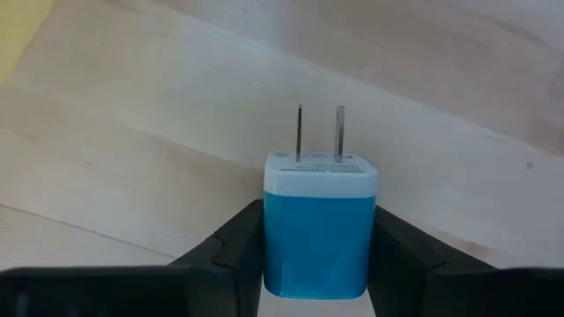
### Measure the spot at pixel column 487, row 14 to the blue plug at column 319, row 230, straight line.
0.10m

### How far is the blue plug at column 319, row 230 from me, looking through this camera?
0.08m

### Check which of the spot at pixel column 260, row 68 and the spot at pixel column 345, row 233 is farther from the camera.
the spot at pixel column 260, row 68

### Say the depth of the spot at pixel column 285, row 269.
0.08m

